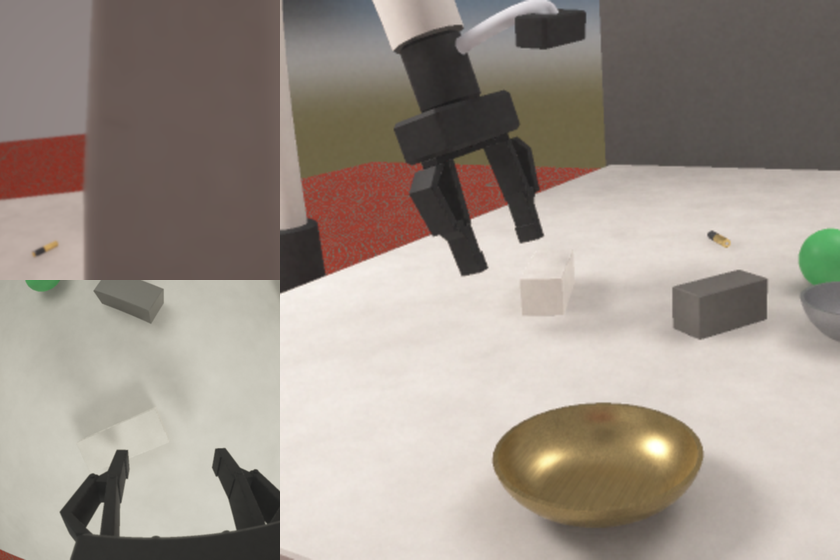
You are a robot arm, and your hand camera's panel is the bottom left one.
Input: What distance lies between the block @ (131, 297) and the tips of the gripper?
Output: 0.175 meters
